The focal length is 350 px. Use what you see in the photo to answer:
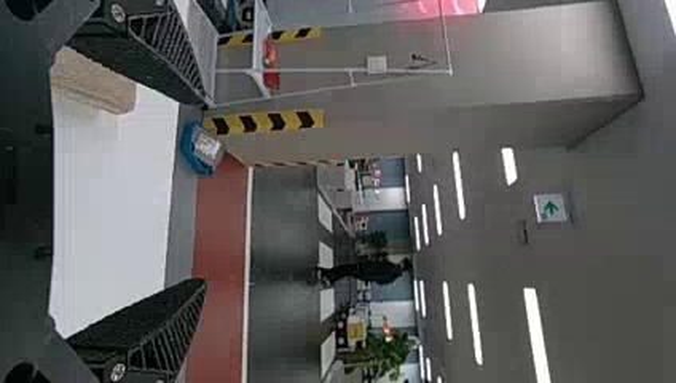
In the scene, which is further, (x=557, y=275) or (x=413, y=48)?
(x=557, y=275)

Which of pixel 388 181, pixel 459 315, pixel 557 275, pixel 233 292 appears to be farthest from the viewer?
pixel 388 181

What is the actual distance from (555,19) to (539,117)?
24.12 inches

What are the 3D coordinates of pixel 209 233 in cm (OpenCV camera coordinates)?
(-90.6, 29.7, 234.4)

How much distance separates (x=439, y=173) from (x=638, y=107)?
611.5 cm

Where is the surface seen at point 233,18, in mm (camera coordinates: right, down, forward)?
(-796, -1247, 2499)

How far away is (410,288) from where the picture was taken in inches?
589.50

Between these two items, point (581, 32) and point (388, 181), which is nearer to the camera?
point (581, 32)

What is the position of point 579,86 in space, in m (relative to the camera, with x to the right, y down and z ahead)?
(1.418, -0.618, 2.058)

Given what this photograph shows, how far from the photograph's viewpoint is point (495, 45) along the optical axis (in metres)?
2.181

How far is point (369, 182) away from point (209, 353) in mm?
10855

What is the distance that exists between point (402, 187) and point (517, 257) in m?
10.415

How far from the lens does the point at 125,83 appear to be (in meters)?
0.355

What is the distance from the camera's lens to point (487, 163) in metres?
4.864

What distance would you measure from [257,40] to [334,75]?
514 mm

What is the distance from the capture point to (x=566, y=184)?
2.879m

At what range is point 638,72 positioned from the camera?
80.70 inches

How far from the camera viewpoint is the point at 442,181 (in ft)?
26.292

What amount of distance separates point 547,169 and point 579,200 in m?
0.531

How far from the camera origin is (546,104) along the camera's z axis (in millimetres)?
2109

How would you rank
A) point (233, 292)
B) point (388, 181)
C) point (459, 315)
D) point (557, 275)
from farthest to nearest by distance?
point (388, 181) > point (459, 315) > point (557, 275) > point (233, 292)

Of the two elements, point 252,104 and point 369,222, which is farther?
point 369,222

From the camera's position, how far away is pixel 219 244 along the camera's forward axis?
248.5cm
